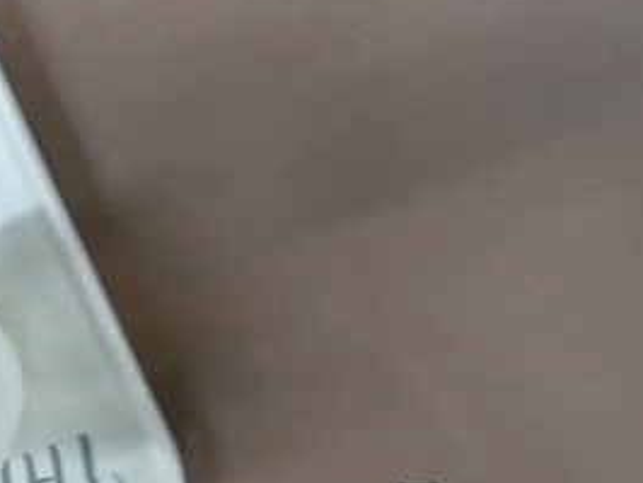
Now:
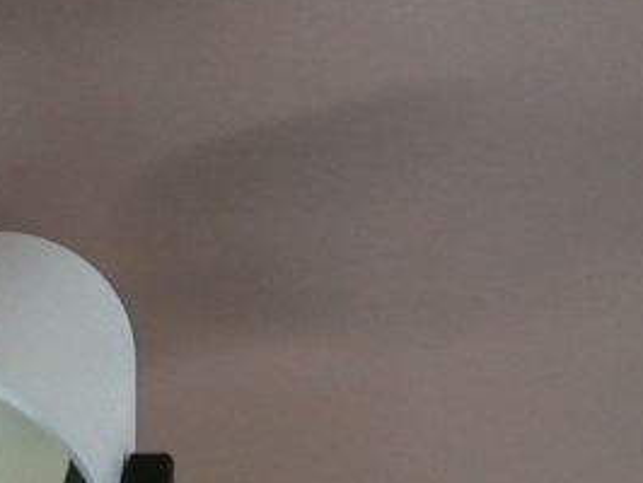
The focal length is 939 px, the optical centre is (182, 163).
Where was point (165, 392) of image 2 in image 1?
out of view
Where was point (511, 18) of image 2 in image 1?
out of view
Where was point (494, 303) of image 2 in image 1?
out of view
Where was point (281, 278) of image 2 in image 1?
out of view
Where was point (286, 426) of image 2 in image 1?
out of view
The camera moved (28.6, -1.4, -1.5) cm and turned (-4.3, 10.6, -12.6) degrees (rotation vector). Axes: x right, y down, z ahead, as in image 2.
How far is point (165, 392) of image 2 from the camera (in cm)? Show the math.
Match in image 1: out of view, so can't triangulate
Depth ~ 28.4 cm
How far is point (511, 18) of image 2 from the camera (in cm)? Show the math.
Match in image 1: out of view, so can't triangulate
Depth ~ 25.0 cm
